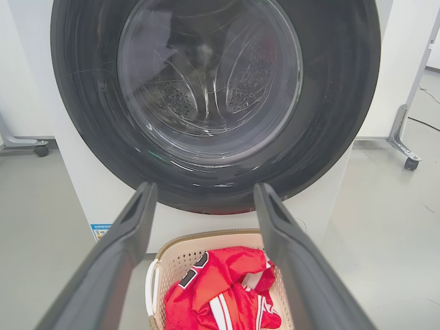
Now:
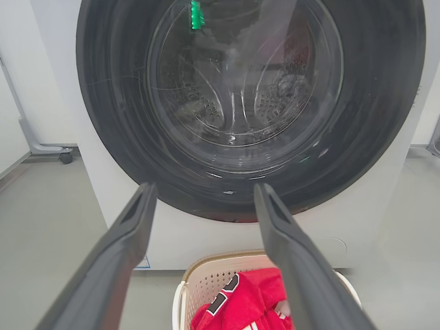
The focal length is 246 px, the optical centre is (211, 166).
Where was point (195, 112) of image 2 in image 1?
[170, 105]
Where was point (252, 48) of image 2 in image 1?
[221, 46]
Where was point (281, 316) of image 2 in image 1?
[247, 289]
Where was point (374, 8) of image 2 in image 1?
[325, 13]
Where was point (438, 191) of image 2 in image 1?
[395, 180]
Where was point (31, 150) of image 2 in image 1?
[5, 142]
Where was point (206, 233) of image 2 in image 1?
[182, 219]
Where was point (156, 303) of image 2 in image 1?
[135, 287]
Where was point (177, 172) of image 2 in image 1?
[153, 161]
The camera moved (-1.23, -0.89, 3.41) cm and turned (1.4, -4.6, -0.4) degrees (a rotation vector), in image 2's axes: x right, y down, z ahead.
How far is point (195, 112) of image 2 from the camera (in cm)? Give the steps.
Match in image 1: (170, 105)
Lens distortion: small
Without the rotation = (170, 105) rotated by (-1.4, 4.6, 0.4) degrees = (191, 112)
Parallax in x = 191 - 195 = -4 px, too small to triangulate
Depth by eye ≈ 42.8 cm
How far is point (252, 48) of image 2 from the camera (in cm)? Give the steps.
Match in image 1: (221, 46)
Lens distortion: small
Without the rotation = (221, 46) rotated by (-1.4, 4.6, 0.4) degrees = (241, 53)
Parallax in x = 241 - 252 = -11 px
Pixels from centre = 241 - 211 = 30 px
Depth = (focal length * move right - pixels from centre * move ahead) / parallax = (246 * (-1.23) - 30 * 3.41) / (-11) = (-302.58 - 102.3) / (-11) = -404.88 / (-11) = 36.8 cm
